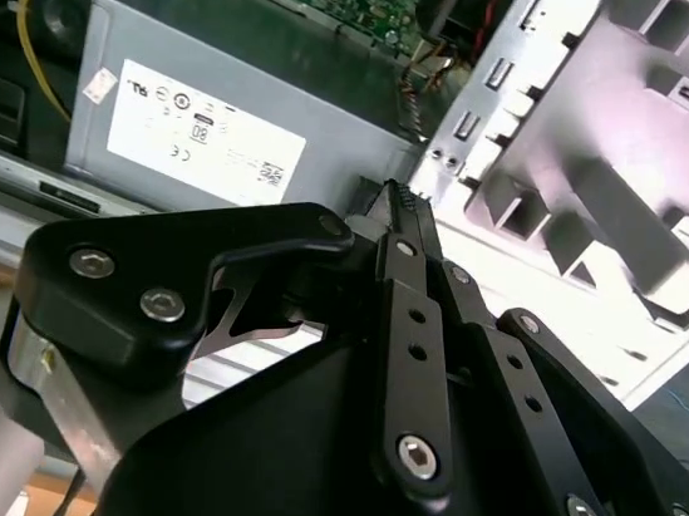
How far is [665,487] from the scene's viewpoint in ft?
0.271

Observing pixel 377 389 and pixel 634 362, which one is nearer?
pixel 377 389

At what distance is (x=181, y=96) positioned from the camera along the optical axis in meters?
0.204

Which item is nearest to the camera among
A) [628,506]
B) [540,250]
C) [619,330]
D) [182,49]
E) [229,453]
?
[229,453]

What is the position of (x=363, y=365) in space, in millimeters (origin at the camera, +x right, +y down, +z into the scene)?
(3, 19, 88)

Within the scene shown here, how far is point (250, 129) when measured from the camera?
0.210 meters

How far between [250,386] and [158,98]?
0.167 meters

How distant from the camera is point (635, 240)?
0.930 feet

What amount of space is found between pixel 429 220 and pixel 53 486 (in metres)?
1.005

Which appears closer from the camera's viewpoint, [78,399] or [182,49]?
[78,399]

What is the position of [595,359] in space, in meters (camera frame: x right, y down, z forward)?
(0.243, 0.098, 0.471)

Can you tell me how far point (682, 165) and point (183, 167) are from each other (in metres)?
0.348

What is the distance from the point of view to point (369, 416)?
71 mm

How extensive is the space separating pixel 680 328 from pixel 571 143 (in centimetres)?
18.1

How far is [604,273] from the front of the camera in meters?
0.410

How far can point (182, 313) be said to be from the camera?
0.253 ft

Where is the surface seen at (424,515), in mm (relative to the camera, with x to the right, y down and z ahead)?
(10, 32, 61)

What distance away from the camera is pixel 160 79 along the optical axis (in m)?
0.201

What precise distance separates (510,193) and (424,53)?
119mm

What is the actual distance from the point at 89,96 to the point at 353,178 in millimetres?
115

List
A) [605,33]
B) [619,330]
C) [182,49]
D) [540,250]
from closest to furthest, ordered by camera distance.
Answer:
1. [182,49]
2. [605,33]
3. [540,250]
4. [619,330]

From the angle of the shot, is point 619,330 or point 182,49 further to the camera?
point 619,330

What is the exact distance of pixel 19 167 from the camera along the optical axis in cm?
21.7
